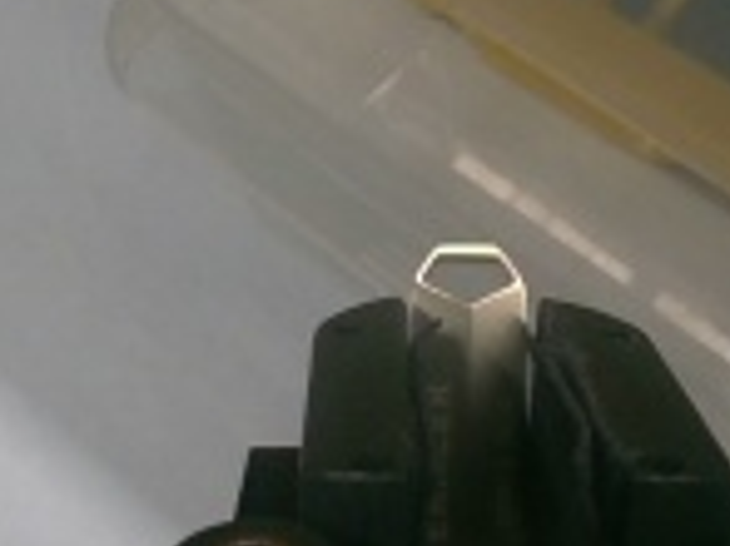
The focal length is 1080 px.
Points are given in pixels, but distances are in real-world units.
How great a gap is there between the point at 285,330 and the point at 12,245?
7.1cm

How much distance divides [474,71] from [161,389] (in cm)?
10.9

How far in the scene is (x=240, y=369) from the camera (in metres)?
0.24

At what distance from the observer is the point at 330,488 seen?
0.07m

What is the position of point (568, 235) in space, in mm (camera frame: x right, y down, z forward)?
(48, -8, 252)

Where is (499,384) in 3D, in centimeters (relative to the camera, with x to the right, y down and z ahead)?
(1.2, 1.0, 9.2)

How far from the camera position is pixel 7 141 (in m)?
0.27

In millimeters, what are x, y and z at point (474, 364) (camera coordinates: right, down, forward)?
(9, 8, 92)

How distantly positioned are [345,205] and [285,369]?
0.10 metres

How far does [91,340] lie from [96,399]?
0.048ft

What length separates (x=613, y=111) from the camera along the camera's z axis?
0.25m

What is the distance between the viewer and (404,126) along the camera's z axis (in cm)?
26.7

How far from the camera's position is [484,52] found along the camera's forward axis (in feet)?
0.88

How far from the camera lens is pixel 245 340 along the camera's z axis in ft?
0.81

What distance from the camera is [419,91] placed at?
0.27 metres

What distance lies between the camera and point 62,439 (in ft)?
0.79
